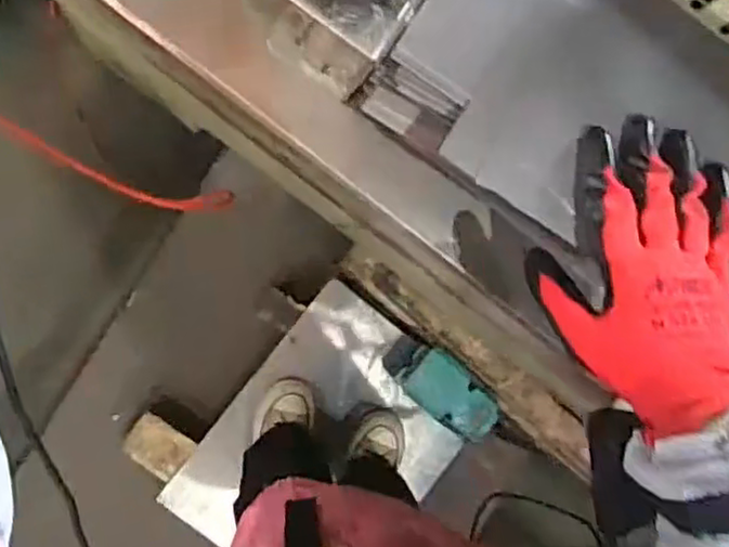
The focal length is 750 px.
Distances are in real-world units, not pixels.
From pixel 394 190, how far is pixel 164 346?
0.93m

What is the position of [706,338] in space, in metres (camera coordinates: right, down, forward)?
(0.182, 0.035, 0.405)

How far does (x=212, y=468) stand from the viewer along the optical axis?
4.467 feet

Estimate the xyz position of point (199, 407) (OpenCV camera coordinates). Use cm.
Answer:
(-30.3, 24.7, 138.0)

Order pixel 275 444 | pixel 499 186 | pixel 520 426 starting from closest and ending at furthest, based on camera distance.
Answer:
pixel 499 186 → pixel 275 444 → pixel 520 426

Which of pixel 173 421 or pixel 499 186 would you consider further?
pixel 173 421

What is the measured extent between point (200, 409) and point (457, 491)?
0.56m

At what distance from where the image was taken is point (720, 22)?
473 millimetres

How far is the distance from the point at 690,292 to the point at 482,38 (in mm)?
184

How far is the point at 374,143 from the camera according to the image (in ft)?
1.80

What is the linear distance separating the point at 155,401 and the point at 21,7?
76.4cm

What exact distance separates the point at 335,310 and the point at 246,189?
10.90 inches

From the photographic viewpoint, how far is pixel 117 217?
1.57 m

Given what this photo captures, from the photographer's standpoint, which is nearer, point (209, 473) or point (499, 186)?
point (499, 186)

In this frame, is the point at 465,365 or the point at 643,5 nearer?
the point at 643,5

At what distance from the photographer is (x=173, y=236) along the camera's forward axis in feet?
4.44

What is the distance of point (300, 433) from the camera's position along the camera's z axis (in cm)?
128.8

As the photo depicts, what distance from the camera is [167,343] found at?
4.525 feet

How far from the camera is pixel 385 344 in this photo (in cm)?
140.1

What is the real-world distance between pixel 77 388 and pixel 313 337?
0.44 metres

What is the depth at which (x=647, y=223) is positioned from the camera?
425mm

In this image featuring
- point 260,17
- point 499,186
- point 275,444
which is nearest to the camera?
point 499,186

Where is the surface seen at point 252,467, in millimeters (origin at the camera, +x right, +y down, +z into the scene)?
(-191, 332, 1288)
